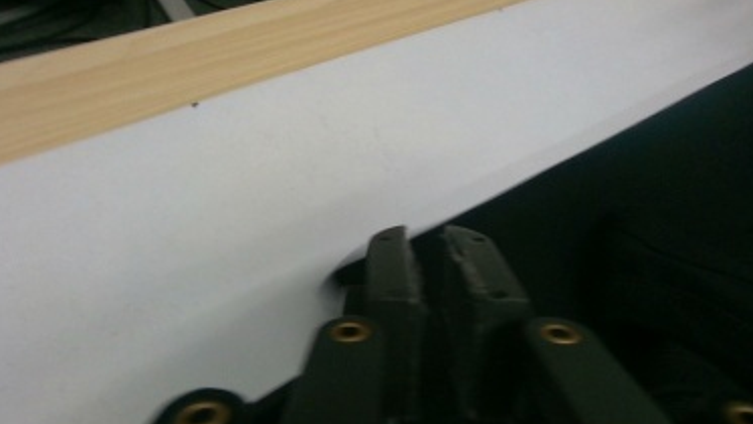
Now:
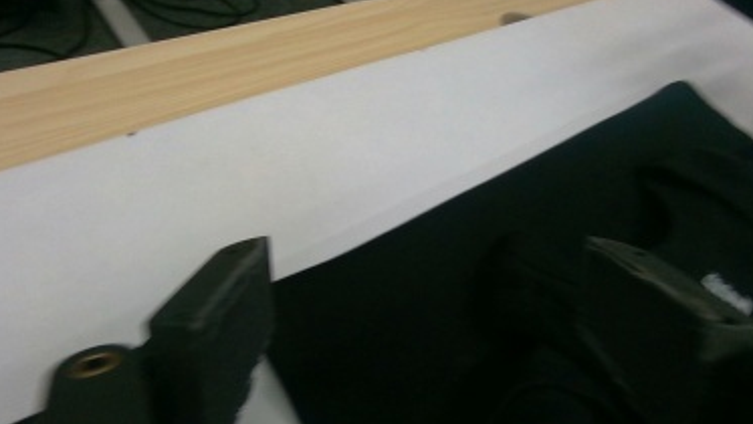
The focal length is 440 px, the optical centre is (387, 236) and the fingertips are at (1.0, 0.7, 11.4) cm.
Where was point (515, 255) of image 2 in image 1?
[624, 234]
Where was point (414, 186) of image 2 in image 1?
[500, 158]
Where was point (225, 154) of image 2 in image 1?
[292, 124]
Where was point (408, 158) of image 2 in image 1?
[491, 127]
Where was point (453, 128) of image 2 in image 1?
[540, 93]
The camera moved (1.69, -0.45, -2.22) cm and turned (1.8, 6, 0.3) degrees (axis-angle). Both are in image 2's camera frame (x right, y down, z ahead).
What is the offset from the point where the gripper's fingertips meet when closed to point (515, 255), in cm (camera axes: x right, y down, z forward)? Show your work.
In image 1: (624, 234)
Lens distortion: small
Corrected for the turn = (624, 234) rotated by (-1.8, -6, -0.3) degrees = (568, 247)
Parallax in x = 568 - 515 = 53 px
Pixels from centre = 568 - 387 = 181 px
Depth = (focal length * move right - pixels from centre * move ahead) / parallax = (440 * 1.69 - 181 * (-2.22)) / 53 = (743.6 - (-401.82)) / 53 = 1145.42 / 53 = 21.6 cm
Right of the camera = (x - centre x) * depth / focal length = (515 - 387) * 21.6 / 440 = 6.3 cm
Down from the camera = (y - centre y) * depth / focal length = (255 - 236) * 21.6 / 440 = 0.9 cm
From the fingertips = (right, down, depth) - fingertips = (6.3, 0.9, 21.6) - (1.0, 0.7, 11.4) = (5.3, 0.2, 10.2) cm
Between the fingers? no
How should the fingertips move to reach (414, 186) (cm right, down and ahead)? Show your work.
In image 1: (500, 158)
Lens distortion: small
Corrected for the turn = (500, 158) rotated by (-1.8, -6, -0.3) degrees = (451, 173)
Parallax in x = 451 - 414 = 37 px
Pixels from centre = 451 - 387 = 64 px
Depth = (focal length * move right - pixels from centre * move ahead) / parallax = (440 * 1.69 - 64 * (-2.22)) / 37 = (743.6 - (-142.08)) / 37 = 885.68 / 37 = 23.9 cm
Right of the camera = (x - centre x) * depth / focal length = (414 - 387) * 23.9 / 440 = 1.5 cm
Down from the camera = (y - centre y) * depth / focal length = (186 - 236) * 23.9 / 440 = -2.7 cm
From the fingertips = (right, down, depth) - fingertips = (1.5, -2.7, 23.9) - (1.0, 0.7, 11.4) = (0.5, -3.4, 12.5) cm
Between the fingers? no
